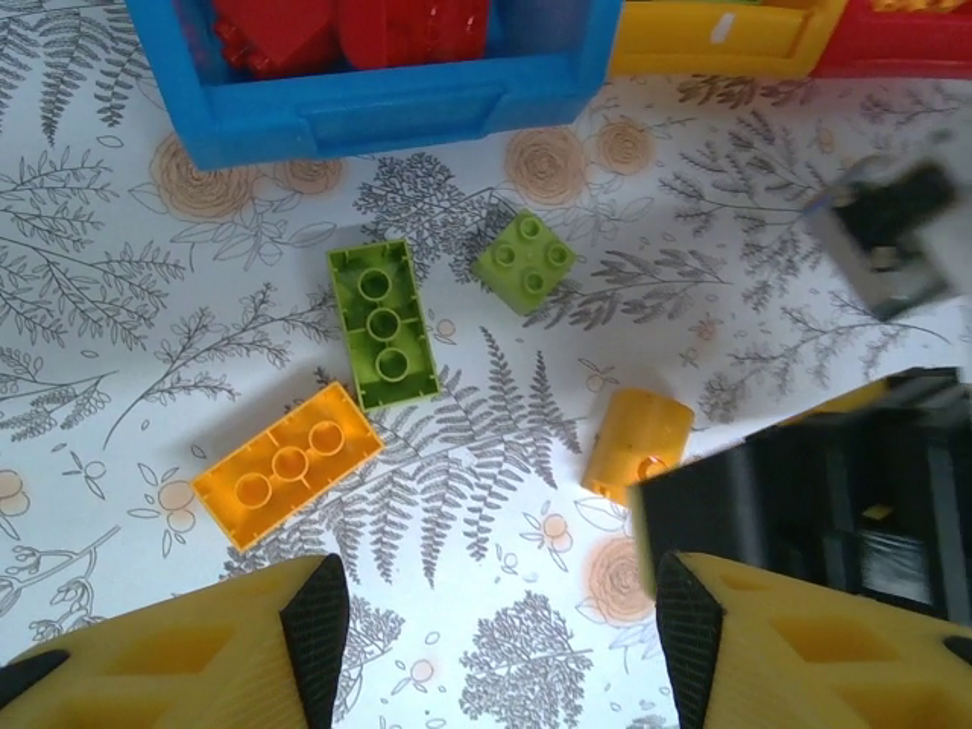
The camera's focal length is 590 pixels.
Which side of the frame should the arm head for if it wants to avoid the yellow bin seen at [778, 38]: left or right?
left
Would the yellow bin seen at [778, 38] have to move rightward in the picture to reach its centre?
no
